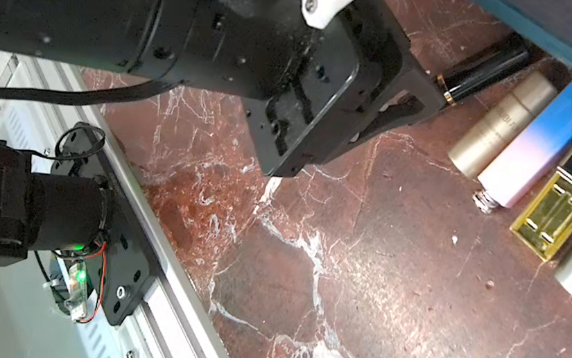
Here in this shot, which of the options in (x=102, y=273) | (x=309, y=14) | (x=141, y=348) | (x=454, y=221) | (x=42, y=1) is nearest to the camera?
(x=42, y=1)

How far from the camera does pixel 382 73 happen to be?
0.18 m

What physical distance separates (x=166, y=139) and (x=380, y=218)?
0.23 meters

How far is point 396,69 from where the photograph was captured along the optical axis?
0.17 meters

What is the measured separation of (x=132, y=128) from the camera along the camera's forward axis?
48.1 cm

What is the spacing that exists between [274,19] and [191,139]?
271 millimetres

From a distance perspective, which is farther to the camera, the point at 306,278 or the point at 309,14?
the point at 306,278

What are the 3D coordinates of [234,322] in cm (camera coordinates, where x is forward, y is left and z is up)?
(36.8, 3.5, -9.7)

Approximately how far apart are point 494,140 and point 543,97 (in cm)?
3.2

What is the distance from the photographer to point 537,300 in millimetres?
234

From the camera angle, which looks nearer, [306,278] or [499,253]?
[499,253]

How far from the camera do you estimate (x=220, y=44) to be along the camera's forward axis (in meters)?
0.16

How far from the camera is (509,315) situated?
24.2cm

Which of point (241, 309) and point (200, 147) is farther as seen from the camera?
point (200, 147)

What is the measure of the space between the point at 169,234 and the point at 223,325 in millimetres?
94

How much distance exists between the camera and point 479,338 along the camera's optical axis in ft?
0.83

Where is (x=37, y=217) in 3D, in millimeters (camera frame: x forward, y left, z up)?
(423, 200, -26)

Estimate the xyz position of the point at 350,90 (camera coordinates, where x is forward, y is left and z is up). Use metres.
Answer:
(0.162, -0.023, 0.029)

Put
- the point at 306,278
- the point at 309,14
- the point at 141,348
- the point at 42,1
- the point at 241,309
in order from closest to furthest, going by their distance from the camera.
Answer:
the point at 42,1 → the point at 309,14 → the point at 306,278 → the point at 241,309 → the point at 141,348

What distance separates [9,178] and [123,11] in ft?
1.02

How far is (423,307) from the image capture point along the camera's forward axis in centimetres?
27.4

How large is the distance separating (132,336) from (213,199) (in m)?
0.13

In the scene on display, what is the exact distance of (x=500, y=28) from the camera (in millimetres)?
255
